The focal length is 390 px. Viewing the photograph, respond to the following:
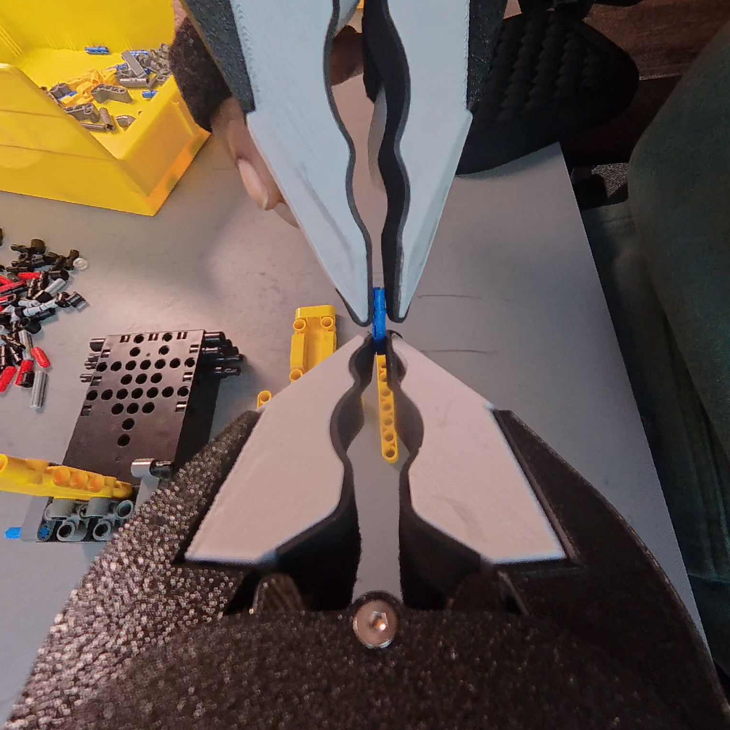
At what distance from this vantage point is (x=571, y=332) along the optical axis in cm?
20.8

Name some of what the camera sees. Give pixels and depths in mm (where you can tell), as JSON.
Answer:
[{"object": "yellow bin", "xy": [51, 118], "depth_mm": 224}, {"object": "black perforated plate", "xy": [146, 387], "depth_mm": 201}, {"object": "thin yellow beam", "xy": [387, 412]}, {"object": "grey table", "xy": [500, 267], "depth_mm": 234}]

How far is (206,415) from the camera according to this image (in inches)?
8.20

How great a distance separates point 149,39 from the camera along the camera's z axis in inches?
14.86

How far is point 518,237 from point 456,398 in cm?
18.3

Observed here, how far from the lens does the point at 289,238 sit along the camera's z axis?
268 mm

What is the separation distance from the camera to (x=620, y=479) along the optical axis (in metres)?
0.171

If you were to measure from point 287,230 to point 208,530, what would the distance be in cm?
23.7

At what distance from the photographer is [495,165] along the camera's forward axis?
0.884 ft

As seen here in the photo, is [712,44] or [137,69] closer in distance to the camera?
[712,44]

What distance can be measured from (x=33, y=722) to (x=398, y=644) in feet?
0.147

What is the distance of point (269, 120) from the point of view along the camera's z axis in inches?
4.09

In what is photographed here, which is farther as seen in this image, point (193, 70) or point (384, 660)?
point (193, 70)

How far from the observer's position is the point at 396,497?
18.3 cm

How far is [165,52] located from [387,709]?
0.487 meters

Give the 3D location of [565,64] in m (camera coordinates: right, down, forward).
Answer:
(0.145, -0.216, 0.279)

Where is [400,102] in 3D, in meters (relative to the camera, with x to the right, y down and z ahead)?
(0.011, -0.074, 0.112)
